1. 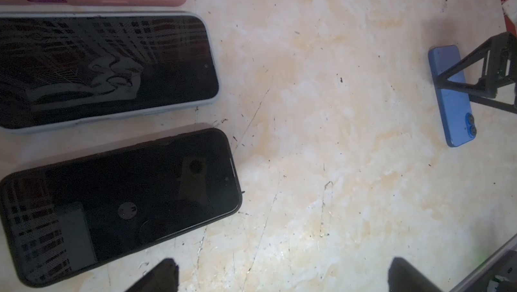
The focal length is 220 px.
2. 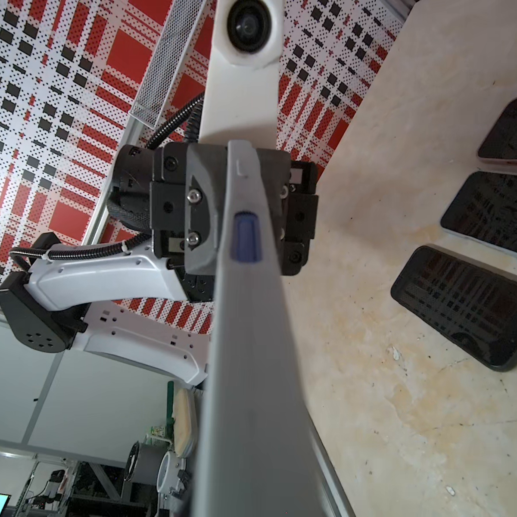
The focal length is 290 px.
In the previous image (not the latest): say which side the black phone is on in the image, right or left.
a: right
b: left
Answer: b
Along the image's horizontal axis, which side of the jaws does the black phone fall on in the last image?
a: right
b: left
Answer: a
